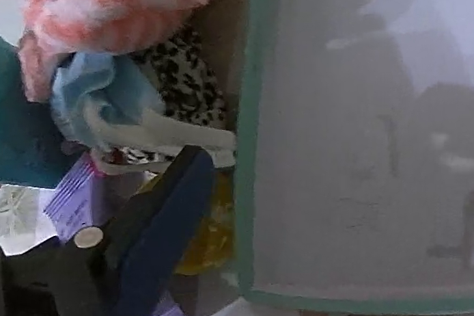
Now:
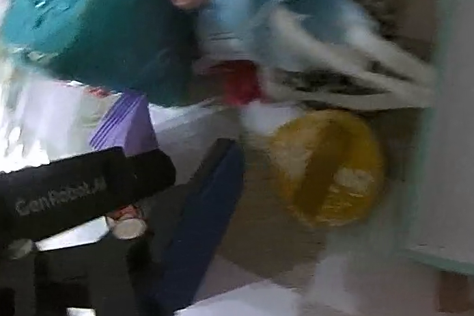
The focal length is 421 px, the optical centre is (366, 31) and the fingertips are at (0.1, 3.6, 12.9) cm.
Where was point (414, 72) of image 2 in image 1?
[201, 139]
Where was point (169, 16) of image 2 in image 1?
[33, 106]
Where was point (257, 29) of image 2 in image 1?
[76, 118]
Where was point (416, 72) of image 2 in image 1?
[203, 139]
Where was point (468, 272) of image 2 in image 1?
[317, 306]
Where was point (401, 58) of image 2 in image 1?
[187, 129]
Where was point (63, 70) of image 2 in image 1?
out of view
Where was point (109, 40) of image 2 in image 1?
out of view
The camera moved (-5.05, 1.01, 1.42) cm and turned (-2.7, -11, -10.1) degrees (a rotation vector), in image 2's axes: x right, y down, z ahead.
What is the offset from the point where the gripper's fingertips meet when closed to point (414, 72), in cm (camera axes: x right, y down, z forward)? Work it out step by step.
In image 1: (201, 139)
Lens distortion: too large to triangulate
Estimated depth ≈ 13.8 cm
Right of the camera = (x − centre x) × depth ÷ focal length = (414 − 366) × 13.8 ÷ 421 = 1.6 cm
Down from the camera = (y − centre y) × depth ÷ focal length = (72 − 31) × 13.8 ÷ 421 = 1.3 cm
From the fingertips = (right, down, depth) − fingertips = (1.6, 1.3, 13.8) − (0.1, 3.6, 12.9) = (1.5, -2.3, 0.9) cm
Between the fingers? no
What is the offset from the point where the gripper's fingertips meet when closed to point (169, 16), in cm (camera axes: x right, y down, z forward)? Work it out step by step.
In image 1: (33, 106)
Lens distortion: too large to triangulate
Estimated depth ≈ 18.8 cm
Right of the camera ≈ -9.6 cm
Down from the camera ≈ -0.7 cm
From the fingertips = (right, down, depth) − fingertips = (-9.6, -0.7, 18.8) − (0.1, 3.6, 12.9) = (-9.7, -4.3, 5.9) cm
Between the fingers? no
